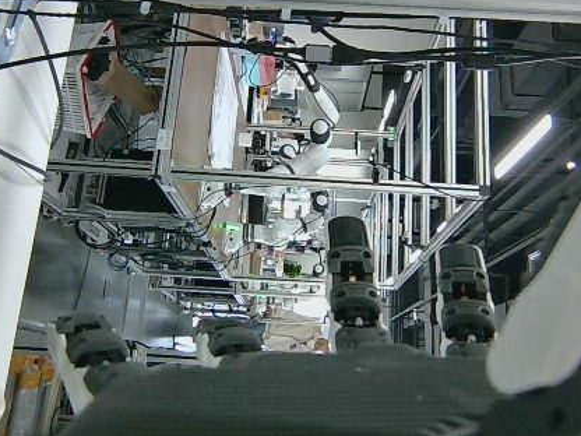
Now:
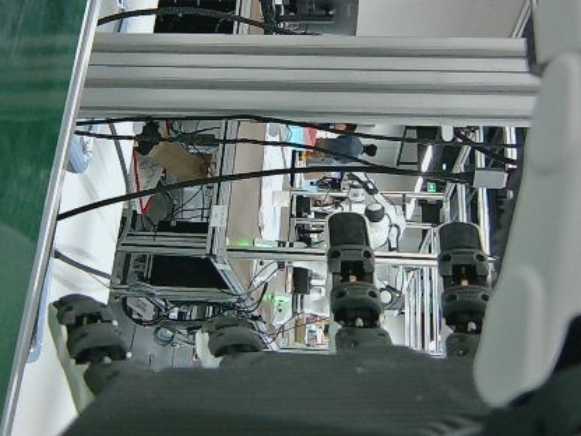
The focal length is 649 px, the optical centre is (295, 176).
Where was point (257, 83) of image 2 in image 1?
out of view
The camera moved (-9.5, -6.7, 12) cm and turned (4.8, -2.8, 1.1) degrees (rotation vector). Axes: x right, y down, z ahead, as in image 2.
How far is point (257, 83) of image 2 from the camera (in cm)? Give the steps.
Same point in image 1: out of view, so can't triangulate
Estimated depth ≈ 47.5 cm
